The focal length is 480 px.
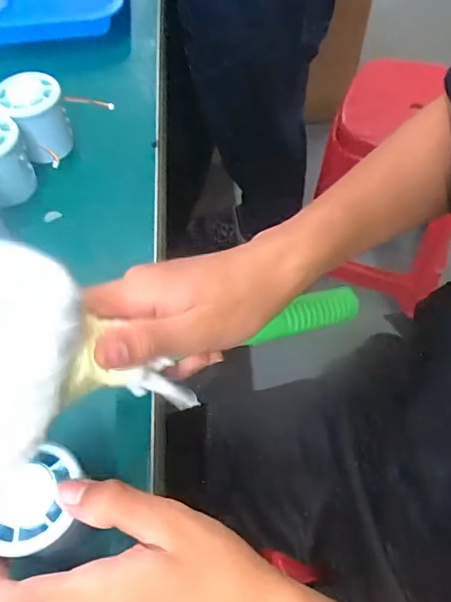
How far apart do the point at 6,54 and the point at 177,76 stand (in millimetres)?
395

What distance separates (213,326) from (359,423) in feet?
0.77

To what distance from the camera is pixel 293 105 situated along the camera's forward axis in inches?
41.32

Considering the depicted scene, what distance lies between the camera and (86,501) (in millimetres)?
224

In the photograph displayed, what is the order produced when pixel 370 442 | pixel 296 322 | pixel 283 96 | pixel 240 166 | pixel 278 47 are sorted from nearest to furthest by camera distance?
pixel 296 322, pixel 370 442, pixel 278 47, pixel 283 96, pixel 240 166

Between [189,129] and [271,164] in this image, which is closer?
[189,129]

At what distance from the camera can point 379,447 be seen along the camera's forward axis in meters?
0.40

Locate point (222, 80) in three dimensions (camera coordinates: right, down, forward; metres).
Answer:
(-0.006, -0.413, 0.929)

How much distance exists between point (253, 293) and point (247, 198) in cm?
101.7

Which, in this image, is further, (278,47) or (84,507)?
(278,47)

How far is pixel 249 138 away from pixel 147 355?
0.95 meters

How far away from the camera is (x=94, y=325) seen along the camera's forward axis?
23.1 centimetres

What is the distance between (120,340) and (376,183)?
20.2cm

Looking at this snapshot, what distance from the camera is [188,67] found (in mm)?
889

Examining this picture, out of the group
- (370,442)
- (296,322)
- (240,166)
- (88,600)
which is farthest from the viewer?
(240,166)

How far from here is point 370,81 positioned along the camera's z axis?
0.98 metres

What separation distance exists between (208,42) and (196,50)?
25mm

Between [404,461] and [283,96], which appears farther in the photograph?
[283,96]

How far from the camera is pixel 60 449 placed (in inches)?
9.85

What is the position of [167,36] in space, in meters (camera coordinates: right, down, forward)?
(-0.095, -0.432, 0.809)

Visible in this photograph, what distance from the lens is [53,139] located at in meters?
0.44

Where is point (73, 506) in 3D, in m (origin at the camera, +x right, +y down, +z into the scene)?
(-0.073, 0.099, 0.224)

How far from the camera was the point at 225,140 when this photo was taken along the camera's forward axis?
42.59 inches
